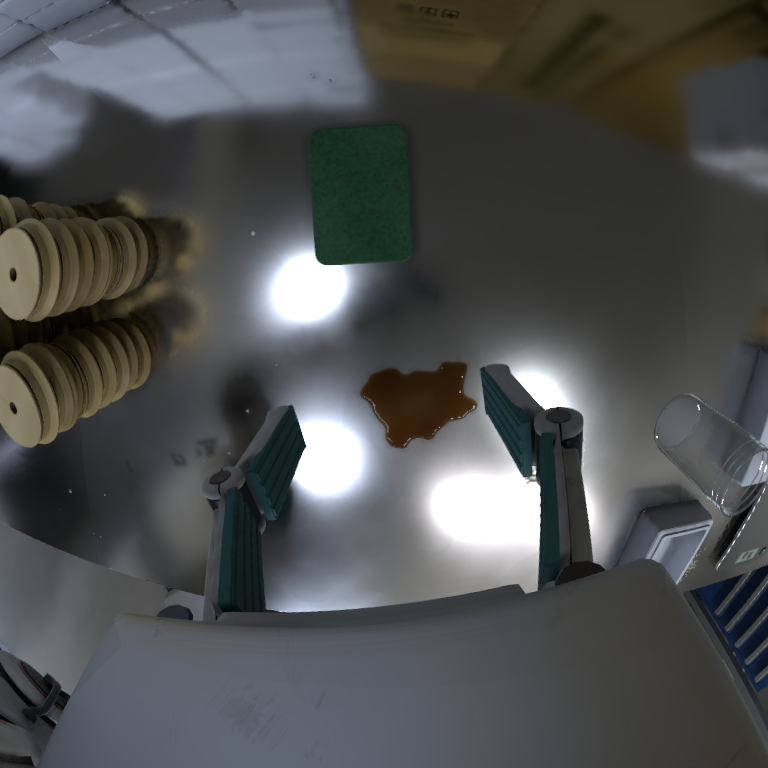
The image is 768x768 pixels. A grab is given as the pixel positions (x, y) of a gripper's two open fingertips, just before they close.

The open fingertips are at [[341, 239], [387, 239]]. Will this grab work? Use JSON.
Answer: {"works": false, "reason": "too_narrow"}

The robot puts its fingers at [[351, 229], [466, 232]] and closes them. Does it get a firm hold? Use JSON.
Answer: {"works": false, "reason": "finger_hits_object"}

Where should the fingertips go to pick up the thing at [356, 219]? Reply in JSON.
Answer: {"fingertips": [[303, 202], [424, 194]]}

